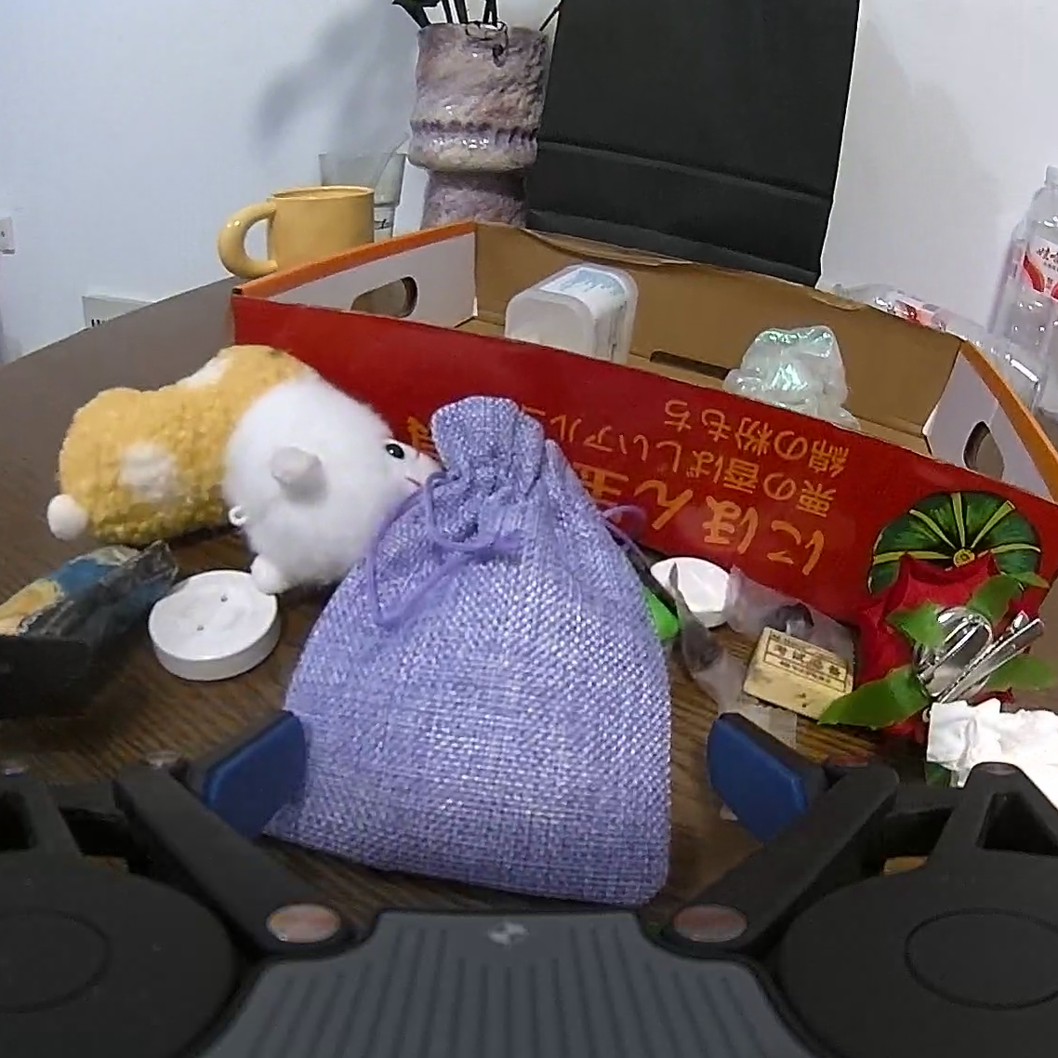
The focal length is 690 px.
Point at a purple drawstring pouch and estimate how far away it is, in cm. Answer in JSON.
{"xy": [480, 690], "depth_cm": 15.2}
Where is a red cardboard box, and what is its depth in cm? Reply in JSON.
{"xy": [950, 471], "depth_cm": 17.6}
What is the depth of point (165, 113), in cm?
80.7
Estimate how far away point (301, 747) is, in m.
0.14
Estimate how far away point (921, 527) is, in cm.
19.0
